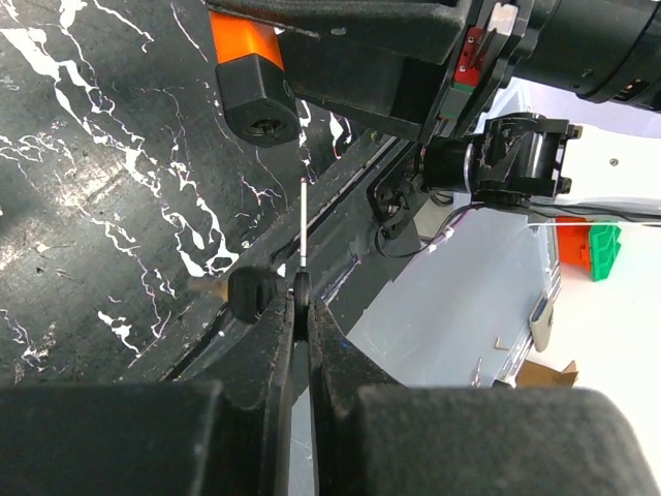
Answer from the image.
What margin of depth does the spot at pixel column 626, row 111 have over the spot at pixel column 240, row 346? Reply in plain English.
Around 0.534 m, I think.
What is the Euclidean distance between the spot at pixel column 177, row 44 and the spot at pixel column 0, row 124? Reply in plain English.
Roughly 0.115 m.
Is the spot at pixel column 485, row 344 located more distant from the camera compared to the spot at pixel column 41, row 299? Yes or no?
Yes
